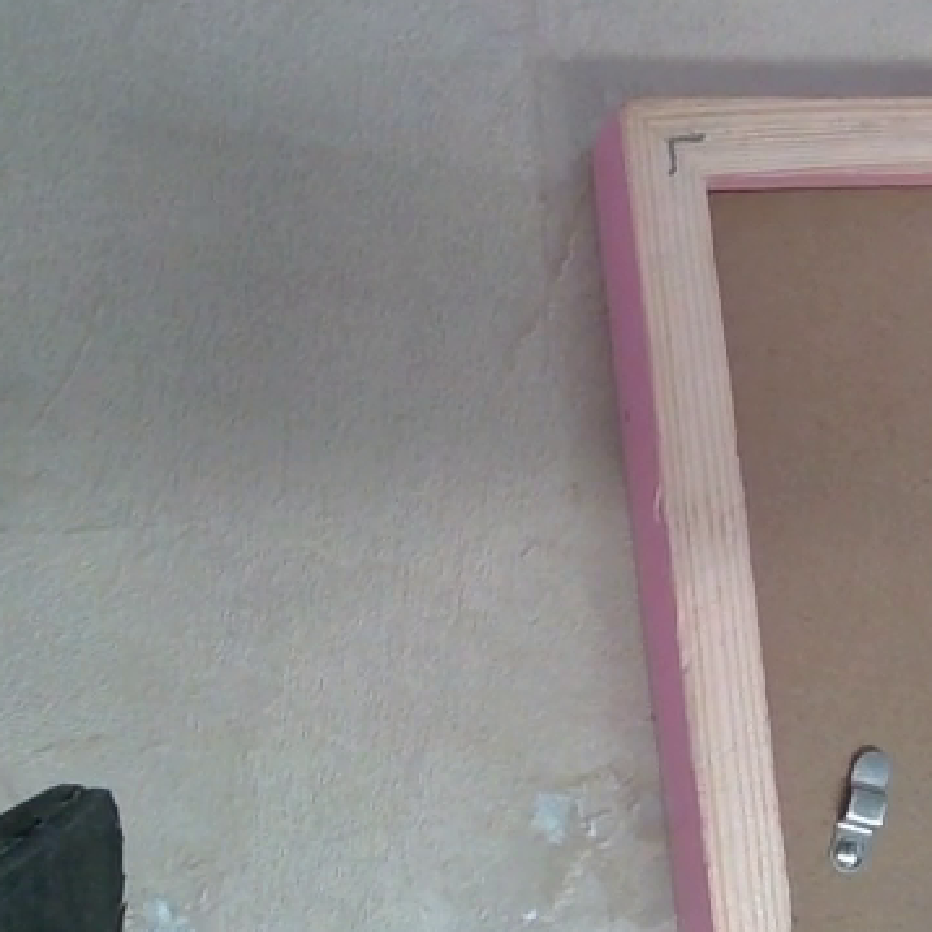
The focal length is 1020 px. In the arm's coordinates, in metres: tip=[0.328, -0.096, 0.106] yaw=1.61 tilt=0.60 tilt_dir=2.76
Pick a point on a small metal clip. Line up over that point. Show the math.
Small metal clip: at (868, 774)
Going straight down, the gripper lands at: (441, 718)
Offset right in the image ≈ 0.083 m
Offset up in the image ≈ -0.014 m
Image right, in the arm's axes = (cos(yaw), sin(yaw)) = (cos(1.61), sin(1.61)) = (-0.039, 0.999)
Image up, in the arm's axes = (-sin(yaw), cos(yaw)) = (-0.999, -0.039)
Move = offset right * image right + offset up * image up = 0.083 * (-0.039, 0.999) + (-0.014) * (-0.999, -0.039) = (0.011, 0.083) m
Goal = tip + move = (0.328, -0.096) + (0.011, 0.083) = (0.339, -0.013) m
Distance to move = sqrt(0.011^2 + 0.083^2) = 0.084 m
Lined up to begin with (within 0.02 m)? 0.084 >= 0.02, so no
